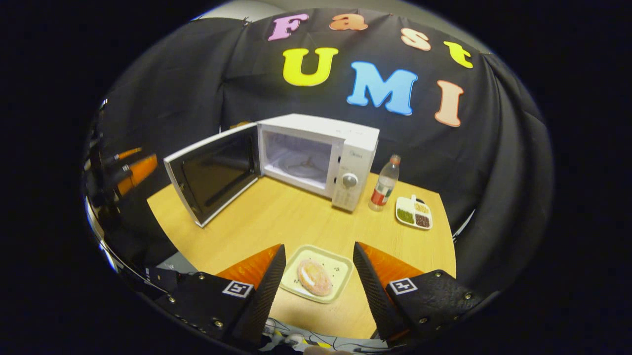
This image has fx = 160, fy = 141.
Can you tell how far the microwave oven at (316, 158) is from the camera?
About 0.610 metres.

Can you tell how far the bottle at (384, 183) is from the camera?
About 0.477 metres.

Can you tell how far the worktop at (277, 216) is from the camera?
About 0.455 metres.

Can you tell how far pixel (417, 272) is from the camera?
About 0.075 metres.

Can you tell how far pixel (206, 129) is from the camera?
About 0.870 metres.

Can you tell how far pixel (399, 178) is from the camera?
About 0.828 metres.

